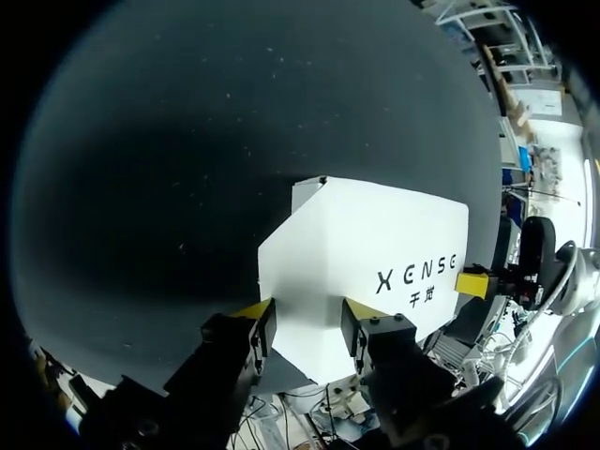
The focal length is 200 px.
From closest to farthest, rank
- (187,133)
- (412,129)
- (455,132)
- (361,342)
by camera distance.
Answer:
(361,342) → (187,133) → (412,129) → (455,132)

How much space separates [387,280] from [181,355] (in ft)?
0.594

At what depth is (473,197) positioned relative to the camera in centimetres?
26.4

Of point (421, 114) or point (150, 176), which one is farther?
point (421, 114)

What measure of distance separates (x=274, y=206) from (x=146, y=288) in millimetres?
112

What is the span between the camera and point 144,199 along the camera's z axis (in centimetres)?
9.3

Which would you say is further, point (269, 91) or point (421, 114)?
point (421, 114)

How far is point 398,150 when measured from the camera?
166 millimetres

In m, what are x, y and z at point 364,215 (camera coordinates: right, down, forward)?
(0.033, -0.010, 0.115)

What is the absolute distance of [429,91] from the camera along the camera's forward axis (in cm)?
17.8

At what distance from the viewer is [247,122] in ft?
0.366

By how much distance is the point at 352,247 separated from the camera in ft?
0.373

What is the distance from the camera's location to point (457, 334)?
80.5 cm

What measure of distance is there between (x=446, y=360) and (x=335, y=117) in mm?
2065

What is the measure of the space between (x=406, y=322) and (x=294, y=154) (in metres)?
0.121

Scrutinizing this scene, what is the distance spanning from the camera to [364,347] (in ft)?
0.227

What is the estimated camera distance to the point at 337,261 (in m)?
0.110

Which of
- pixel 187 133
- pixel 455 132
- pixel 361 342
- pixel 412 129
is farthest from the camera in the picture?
pixel 455 132

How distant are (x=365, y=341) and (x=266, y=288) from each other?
0.230 feet

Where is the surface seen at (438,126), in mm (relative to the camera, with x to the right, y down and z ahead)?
(171, -139, 190)

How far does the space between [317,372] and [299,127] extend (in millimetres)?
175

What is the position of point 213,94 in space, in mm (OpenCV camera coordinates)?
(-64, -92, 97)

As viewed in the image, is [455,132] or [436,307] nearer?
[436,307]
